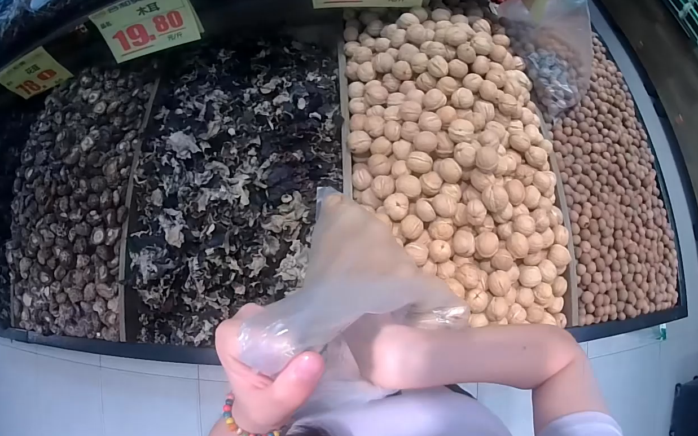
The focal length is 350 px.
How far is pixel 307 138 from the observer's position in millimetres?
579

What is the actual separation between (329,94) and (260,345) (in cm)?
54.0

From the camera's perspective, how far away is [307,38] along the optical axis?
2.450ft

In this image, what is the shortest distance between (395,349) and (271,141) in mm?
412

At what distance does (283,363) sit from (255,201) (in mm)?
425

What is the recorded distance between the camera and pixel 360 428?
0.240 meters

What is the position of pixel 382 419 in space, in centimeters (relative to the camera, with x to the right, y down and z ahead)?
(2.9, 16.3, 24.7)

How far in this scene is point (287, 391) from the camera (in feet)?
0.468

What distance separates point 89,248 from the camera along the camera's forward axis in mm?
524

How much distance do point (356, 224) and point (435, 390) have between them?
0.186 m

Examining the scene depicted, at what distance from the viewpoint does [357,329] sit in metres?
0.294

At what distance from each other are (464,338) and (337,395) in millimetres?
130

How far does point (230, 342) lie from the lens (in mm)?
162

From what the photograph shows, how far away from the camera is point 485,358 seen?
0.277 metres

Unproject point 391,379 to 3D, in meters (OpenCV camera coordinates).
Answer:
(0.037, 0.131, 0.262)

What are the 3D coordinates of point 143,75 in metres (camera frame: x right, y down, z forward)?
(-0.461, -0.346, 0.651)

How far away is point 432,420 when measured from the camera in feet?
0.793
